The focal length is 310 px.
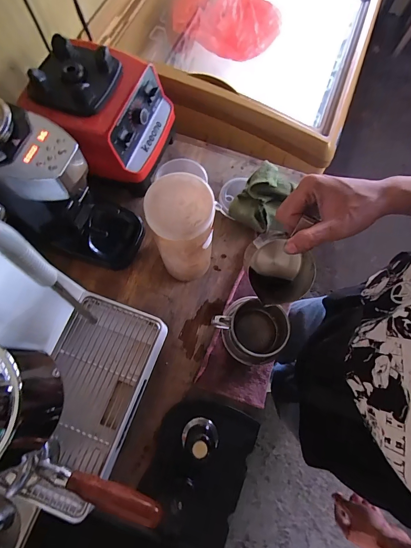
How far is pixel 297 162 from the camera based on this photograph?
75.8 cm

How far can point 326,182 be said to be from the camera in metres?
0.315

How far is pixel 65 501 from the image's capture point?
41.9 centimetres

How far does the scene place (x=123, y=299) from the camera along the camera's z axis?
1.893 feet

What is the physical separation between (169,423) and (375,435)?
1.076 feet

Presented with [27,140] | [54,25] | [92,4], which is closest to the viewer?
[27,140]

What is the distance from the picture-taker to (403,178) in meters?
0.318

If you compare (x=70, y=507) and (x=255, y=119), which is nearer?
(x=70, y=507)

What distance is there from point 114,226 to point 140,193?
0.095 metres

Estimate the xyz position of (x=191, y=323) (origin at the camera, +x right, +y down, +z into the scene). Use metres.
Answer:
(-0.025, 0.088, 0.555)

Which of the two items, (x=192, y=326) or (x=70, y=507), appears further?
(x=192, y=326)

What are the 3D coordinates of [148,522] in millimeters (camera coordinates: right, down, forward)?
(-68, 292, 365)

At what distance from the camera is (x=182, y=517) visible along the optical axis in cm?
44.4

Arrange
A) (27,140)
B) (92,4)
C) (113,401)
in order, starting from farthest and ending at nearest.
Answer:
(92,4) → (113,401) → (27,140)

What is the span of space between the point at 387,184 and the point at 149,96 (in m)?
0.426

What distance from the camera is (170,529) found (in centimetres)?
44.1

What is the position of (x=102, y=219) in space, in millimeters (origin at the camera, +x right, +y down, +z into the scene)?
(-186, -98, 562)

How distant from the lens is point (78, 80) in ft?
1.617

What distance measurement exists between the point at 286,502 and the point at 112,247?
3.591ft

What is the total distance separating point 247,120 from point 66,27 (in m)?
0.409

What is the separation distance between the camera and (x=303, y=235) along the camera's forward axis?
305 mm

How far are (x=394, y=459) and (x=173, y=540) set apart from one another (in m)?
0.356

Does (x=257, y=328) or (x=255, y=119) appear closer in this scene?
(x=257, y=328)
